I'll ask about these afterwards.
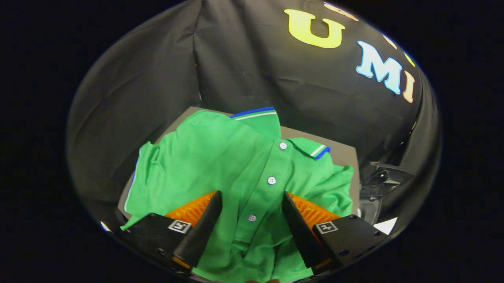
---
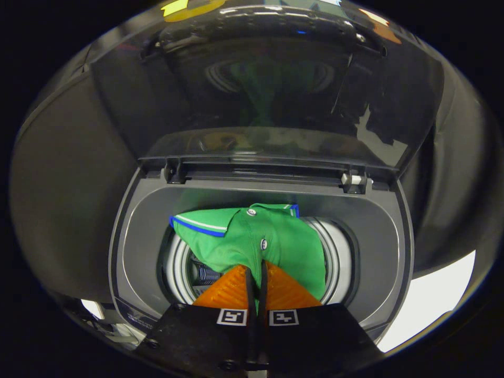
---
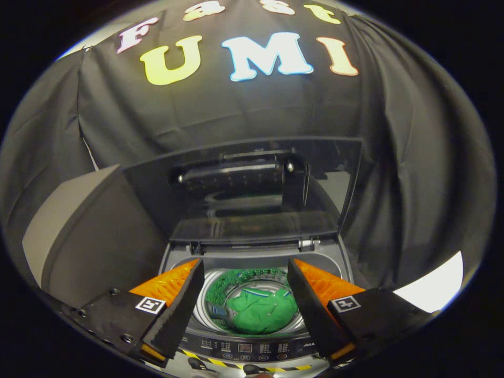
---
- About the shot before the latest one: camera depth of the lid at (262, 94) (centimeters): 13.4
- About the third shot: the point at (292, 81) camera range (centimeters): 55.6
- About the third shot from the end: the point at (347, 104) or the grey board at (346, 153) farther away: point at (347, 104)
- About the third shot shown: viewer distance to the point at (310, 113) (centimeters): 64.9
